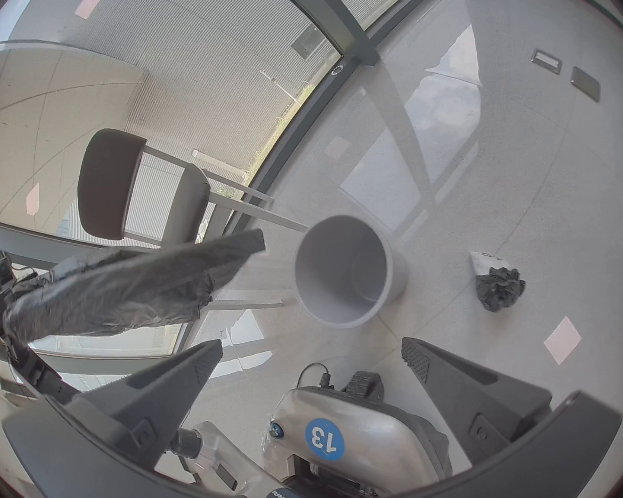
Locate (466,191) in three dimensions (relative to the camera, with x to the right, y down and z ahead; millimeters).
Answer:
(413, -150, 417)

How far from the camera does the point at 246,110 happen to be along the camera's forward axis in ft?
2.352

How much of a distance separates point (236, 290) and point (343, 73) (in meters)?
1.240

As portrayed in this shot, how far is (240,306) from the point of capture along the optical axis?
64.3 centimetres

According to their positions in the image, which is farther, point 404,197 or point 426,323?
point 404,197

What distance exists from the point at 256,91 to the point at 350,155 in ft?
1.677

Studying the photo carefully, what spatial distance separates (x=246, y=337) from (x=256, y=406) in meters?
0.373

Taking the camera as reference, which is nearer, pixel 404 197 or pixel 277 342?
pixel 404 197

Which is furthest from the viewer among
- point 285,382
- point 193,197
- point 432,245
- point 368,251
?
point 285,382

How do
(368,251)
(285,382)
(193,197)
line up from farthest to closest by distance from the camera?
(285,382) > (368,251) > (193,197)

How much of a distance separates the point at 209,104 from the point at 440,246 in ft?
3.205

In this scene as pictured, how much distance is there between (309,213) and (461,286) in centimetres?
57.3

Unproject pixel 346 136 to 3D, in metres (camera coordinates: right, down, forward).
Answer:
(0.142, -0.448, 0.699)

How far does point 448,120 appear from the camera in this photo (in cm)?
45.3

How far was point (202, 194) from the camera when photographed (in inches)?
14.71

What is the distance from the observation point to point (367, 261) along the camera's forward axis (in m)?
0.566

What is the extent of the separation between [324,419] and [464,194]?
62.8cm

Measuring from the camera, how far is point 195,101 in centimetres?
58.3

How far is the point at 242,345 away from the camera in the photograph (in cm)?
93.0

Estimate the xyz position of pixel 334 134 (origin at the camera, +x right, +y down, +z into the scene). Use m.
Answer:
(0.097, -0.483, 0.743)

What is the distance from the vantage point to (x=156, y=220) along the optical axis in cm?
81.2

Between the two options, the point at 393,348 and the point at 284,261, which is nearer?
the point at 393,348

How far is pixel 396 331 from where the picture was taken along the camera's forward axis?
1.614 ft
